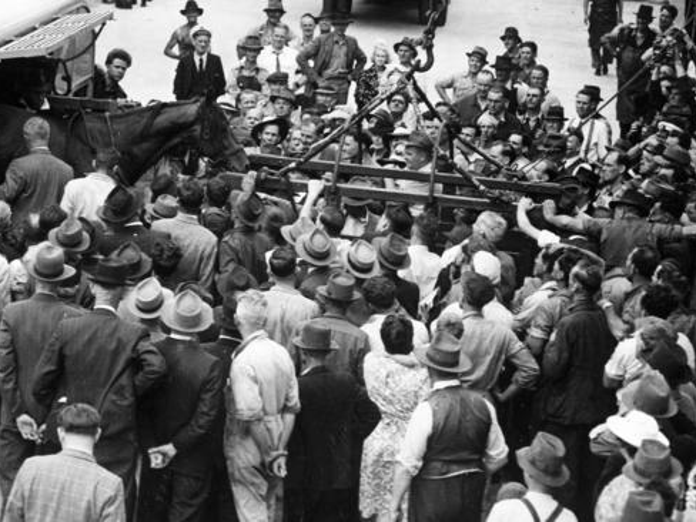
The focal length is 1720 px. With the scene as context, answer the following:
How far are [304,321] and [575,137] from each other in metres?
6.08

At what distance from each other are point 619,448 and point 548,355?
2068 mm

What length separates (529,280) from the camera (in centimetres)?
1127

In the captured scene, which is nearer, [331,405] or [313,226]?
[331,405]

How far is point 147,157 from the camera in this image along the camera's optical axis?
13.5m

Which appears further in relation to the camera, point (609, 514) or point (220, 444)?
point (220, 444)

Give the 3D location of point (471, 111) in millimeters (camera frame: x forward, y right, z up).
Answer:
(17459, 1251, 1511)

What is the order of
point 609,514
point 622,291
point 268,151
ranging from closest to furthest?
point 609,514 → point 622,291 → point 268,151

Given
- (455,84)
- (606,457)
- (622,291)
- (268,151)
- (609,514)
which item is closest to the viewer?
(609,514)

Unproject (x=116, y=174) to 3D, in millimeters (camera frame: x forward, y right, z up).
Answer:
(12669, -1696, 632)

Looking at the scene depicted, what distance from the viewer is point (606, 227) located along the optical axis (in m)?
11.7

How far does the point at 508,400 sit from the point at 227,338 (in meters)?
1.92

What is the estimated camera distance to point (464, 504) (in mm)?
9011

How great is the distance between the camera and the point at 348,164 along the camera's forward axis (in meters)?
12.7

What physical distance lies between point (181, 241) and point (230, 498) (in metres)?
2.27

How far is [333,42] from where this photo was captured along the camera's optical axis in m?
19.4

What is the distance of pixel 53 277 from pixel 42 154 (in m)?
3.48

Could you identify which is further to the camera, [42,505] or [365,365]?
[365,365]

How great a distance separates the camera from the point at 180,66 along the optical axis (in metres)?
18.5

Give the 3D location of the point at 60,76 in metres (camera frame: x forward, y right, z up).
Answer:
(15.39, -2.55, 1.64)

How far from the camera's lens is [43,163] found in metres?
12.7

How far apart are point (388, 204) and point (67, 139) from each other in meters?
2.83

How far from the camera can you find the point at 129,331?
352 inches
